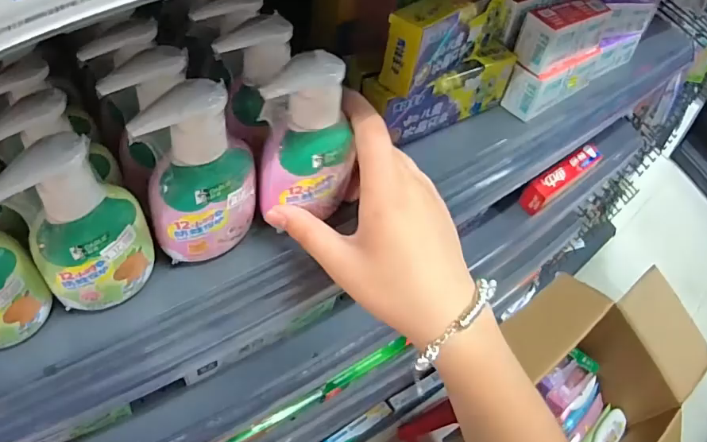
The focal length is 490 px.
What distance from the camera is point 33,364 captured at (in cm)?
22.4

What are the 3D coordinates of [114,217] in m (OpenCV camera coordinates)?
(-0.112, -0.002, 0.210)

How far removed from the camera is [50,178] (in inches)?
6.70

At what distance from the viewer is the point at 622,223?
208.8cm

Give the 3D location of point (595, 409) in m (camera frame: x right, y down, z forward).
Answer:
(0.631, 0.447, 1.055)

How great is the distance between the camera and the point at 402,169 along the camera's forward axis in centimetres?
28.1

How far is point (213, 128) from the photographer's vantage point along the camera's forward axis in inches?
8.52

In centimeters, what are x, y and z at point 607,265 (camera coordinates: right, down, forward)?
(114.4, 18.3, 195.7)

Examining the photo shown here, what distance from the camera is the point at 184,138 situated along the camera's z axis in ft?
0.698

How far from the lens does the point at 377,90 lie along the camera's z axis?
0.327 meters

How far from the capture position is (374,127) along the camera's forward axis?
0.267 meters

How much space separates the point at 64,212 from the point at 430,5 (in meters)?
0.253

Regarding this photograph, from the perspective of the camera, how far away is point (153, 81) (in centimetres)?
22.6
